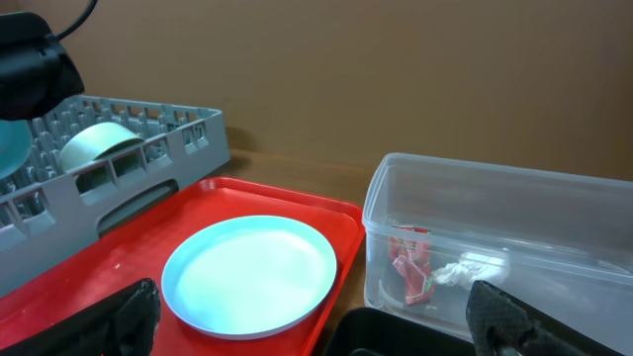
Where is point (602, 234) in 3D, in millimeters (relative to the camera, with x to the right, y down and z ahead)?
(337, 67, 370)

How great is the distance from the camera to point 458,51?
50.0cm

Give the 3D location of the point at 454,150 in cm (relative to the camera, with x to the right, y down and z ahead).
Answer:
(24.8, -4.6, 56.3)

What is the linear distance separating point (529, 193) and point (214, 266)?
381mm

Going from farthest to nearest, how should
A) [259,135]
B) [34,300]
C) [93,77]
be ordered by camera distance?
[93,77] > [259,135] > [34,300]

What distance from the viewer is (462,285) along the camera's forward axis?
0.269m

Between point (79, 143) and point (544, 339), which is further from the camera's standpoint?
point (79, 143)

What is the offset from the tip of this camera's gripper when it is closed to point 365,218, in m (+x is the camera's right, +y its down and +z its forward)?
(0.047, 0.002, 0.193)

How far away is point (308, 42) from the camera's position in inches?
22.61

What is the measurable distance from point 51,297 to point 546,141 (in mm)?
692

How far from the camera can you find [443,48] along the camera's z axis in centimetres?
50.5

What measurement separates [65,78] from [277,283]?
0.887ft

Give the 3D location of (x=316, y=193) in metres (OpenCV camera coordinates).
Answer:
(0.004, 0.027, 0.538)

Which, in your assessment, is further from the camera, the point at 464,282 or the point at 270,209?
the point at 270,209

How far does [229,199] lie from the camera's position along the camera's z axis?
0.514m

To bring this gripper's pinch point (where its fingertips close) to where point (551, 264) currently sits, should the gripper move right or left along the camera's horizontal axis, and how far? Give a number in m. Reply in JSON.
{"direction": "right", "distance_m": 0.176}

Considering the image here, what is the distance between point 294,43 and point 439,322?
1.640ft

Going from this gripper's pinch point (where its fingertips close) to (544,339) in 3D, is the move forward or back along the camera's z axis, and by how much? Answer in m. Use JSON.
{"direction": "back", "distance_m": 0.030}

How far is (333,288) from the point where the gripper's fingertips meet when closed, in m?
0.266

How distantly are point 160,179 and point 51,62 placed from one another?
26.6cm

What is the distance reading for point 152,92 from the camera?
0.744 m

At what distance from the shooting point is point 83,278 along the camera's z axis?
1.157 ft

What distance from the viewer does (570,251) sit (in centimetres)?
39.1

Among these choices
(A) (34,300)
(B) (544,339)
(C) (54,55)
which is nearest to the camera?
(B) (544,339)

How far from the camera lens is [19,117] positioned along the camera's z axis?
0.253 meters

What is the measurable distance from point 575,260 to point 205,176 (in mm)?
564

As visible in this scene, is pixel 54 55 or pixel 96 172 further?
pixel 96 172
